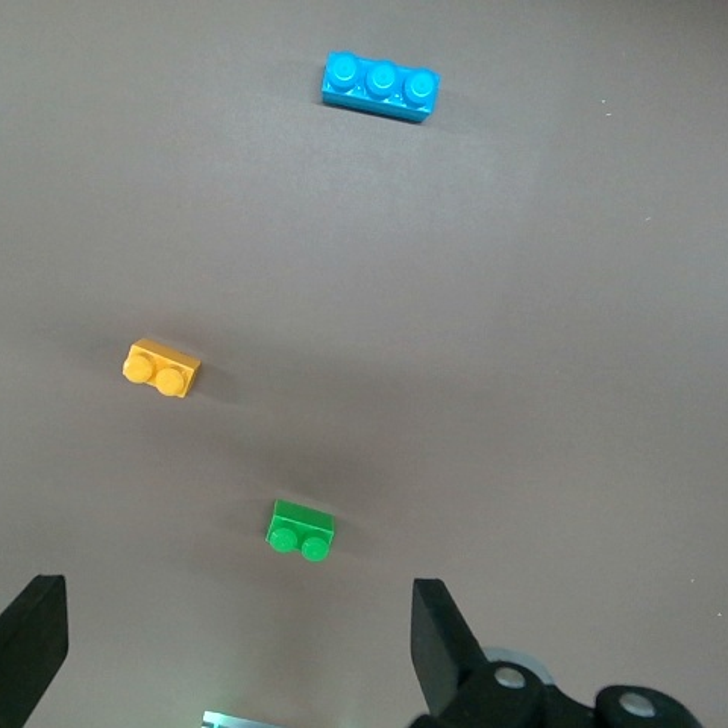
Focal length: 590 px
In the picture, would the yellow block at (163,369) be moved right or left to get to the green brick at (301,531)?
Right

in the image, relative to the blue three-stud brick at (381,85), is the yellow block at (163,369) left or right?
Left

Would you say the green brick at (301,531) is narrower than 50 mm? Yes or no?
No

Image-space vertical direction of the green brick at (301,531) relative to the yellow block at (163,369): up or down?
Down

